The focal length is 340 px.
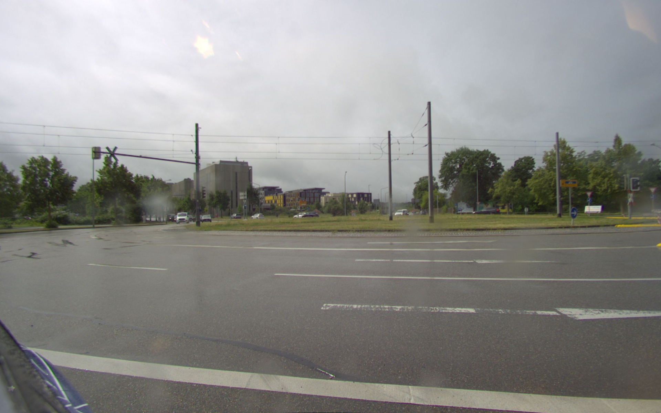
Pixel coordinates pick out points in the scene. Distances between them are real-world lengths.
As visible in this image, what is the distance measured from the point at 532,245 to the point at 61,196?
52.6 m

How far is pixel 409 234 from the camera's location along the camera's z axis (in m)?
16.2

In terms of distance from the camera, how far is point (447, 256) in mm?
9546

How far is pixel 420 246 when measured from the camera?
1173cm

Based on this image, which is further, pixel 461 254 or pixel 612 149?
pixel 612 149

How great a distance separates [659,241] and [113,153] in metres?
32.7

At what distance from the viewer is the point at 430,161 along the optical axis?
24968 mm

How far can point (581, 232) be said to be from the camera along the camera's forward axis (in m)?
15.1

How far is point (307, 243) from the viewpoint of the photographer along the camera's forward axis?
45.5 feet

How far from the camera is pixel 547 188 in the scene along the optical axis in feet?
197

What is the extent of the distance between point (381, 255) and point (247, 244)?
6.14 meters

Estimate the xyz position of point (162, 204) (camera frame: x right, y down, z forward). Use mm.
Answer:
(-37655, -259, 79252)

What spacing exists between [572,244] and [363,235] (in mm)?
7942

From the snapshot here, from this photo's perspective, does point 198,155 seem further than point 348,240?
Yes

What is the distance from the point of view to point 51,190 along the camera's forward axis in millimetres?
44542

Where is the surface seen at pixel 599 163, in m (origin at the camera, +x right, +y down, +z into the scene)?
(44.47, -6.65, 55.77)

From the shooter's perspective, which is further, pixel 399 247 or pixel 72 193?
pixel 72 193

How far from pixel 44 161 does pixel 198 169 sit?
2883 cm

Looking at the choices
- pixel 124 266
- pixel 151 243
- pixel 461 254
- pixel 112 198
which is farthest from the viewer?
pixel 112 198

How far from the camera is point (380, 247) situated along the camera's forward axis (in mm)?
11761

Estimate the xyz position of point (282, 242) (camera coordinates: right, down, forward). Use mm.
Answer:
(-1801, 1507, 14333)

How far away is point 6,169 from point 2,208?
18.5 feet

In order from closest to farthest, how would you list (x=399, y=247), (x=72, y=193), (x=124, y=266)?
1. (x=124, y=266)
2. (x=399, y=247)
3. (x=72, y=193)
